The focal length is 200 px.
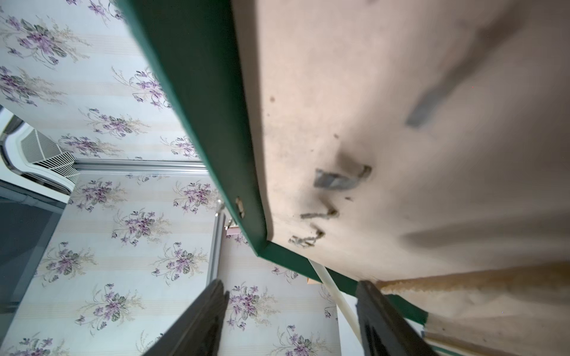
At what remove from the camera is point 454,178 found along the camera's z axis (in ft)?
0.202

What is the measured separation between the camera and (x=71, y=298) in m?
0.617

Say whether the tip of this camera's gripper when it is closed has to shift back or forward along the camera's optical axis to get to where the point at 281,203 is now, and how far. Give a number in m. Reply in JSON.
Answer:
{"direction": "forward", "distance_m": 0.030}

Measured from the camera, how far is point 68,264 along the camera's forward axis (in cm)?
65.3

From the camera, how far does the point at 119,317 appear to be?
0.601m

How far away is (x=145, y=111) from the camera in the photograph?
573 millimetres

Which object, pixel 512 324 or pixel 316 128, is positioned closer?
pixel 316 128

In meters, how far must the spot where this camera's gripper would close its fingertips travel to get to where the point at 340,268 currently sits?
0.111

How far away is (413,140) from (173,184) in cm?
86.4

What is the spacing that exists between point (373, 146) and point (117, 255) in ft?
2.920

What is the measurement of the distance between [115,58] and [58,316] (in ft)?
2.360

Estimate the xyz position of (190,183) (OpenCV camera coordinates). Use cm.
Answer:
(-37.8, 2.4, 78.0)

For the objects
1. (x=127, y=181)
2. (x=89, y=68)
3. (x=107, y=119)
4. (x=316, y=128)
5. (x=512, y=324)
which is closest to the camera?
(x=316, y=128)

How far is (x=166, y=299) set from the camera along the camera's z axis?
62.4 cm

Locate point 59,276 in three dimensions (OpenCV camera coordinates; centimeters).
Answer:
(-72.8, 29.6, 63.8)

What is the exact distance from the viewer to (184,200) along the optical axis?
753mm

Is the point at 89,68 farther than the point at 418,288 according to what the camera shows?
Yes

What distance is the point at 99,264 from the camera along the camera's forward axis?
2.155 ft

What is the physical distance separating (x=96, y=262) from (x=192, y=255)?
309 mm

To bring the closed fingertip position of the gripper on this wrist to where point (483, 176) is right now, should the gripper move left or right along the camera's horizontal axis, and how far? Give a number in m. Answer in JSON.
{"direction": "right", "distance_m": 0.055}

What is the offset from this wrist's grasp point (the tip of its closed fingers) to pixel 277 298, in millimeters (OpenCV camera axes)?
(-32, 316, 547)

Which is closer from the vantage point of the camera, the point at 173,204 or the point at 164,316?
the point at 164,316

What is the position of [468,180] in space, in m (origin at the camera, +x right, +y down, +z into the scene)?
(0.055, 0.001, 0.060)

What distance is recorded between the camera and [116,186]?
29.97 inches

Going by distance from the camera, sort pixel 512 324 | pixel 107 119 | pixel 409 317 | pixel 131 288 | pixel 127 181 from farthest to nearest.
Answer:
pixel 127 181, pixel 131 288, pixel 107 119, pixel 409 317, pixel 512 324

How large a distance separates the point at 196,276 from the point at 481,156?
759 millimetres

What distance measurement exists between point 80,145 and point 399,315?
986mm
